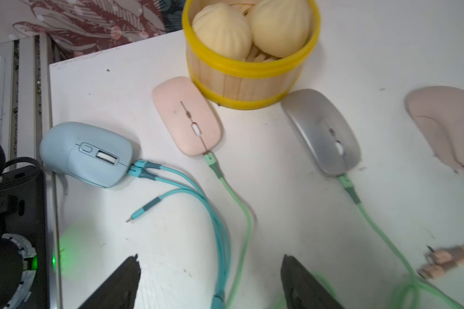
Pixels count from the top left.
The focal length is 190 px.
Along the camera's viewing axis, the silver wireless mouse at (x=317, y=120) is 22.3 centimeters out.
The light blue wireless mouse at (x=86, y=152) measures 5.8 centimeters across.
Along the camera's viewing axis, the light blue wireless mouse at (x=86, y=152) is 20.4 centimeters out.
